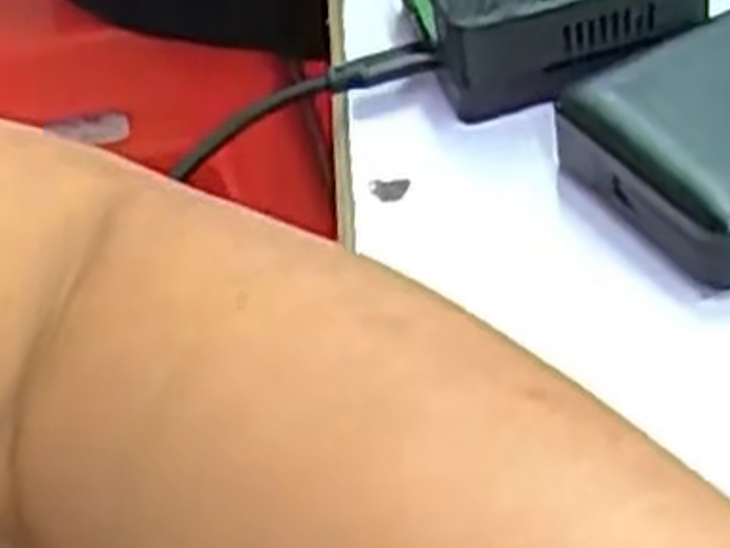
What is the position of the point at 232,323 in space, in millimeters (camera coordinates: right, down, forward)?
(-20, 7, 224)

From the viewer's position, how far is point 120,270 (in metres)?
0.235

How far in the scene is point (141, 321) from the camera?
0.229m

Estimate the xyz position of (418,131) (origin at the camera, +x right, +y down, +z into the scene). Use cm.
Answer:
(1.5, -4.1, 41.7)

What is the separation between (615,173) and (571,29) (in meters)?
0.056

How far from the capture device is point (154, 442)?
218 mm

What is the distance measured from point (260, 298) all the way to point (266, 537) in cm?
3.7

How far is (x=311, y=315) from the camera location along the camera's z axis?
0.222 m

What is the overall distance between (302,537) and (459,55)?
22.7cm

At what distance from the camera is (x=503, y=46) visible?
399mm

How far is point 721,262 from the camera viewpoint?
1.102ft

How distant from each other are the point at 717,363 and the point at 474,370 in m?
0.156

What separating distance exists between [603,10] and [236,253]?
0.201m

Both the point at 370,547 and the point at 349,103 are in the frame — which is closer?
the point at 370,547

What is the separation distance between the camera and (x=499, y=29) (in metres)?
0.396

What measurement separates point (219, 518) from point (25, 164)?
0.074 m

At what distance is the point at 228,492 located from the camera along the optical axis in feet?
0.694

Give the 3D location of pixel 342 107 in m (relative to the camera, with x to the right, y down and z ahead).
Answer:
(-0.007, -0.048, 0.421)

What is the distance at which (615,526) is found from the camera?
182mm
